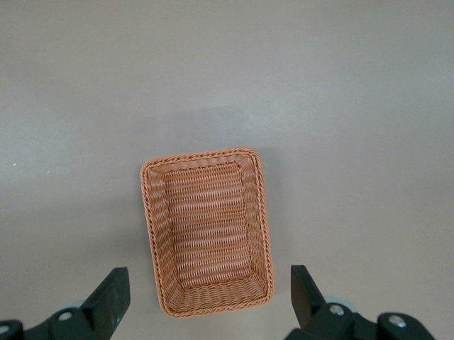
Input: How far must the end effector move forward until its tips are level with the basket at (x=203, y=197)? A rough figure will do.
Output: 44 cm
Input: is the basket more right than the gripper fingers
Output: nope
